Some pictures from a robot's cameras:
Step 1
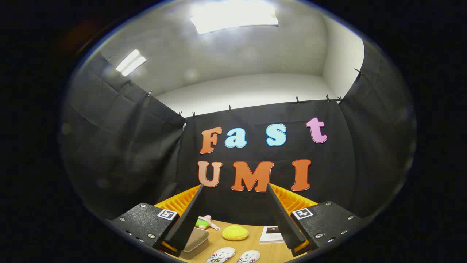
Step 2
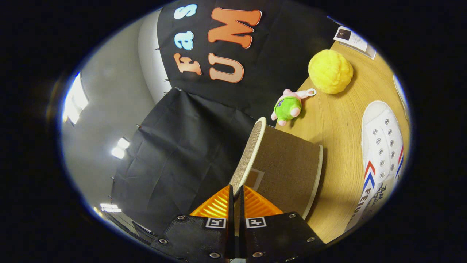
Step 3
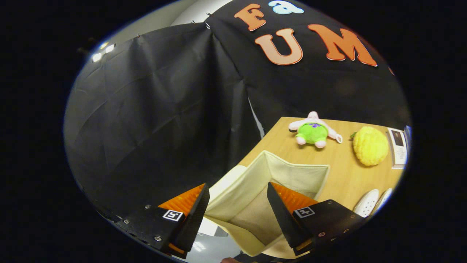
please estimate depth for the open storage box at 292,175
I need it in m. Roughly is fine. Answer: 0.3 m
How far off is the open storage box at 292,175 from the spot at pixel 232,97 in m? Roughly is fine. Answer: 0.8 m
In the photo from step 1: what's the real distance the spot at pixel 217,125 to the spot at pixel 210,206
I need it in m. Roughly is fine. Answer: 1.1 m
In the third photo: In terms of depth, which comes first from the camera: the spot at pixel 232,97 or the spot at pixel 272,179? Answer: the spot at pixel 272,179
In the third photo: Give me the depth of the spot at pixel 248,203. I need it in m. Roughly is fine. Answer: 0.3 m
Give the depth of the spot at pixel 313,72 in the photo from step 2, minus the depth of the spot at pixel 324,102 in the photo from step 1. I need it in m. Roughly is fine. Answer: -0.9 m
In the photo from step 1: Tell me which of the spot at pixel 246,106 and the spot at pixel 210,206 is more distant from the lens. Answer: the spot at pixel 246,106
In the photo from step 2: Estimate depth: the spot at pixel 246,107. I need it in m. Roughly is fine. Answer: 1.1 m
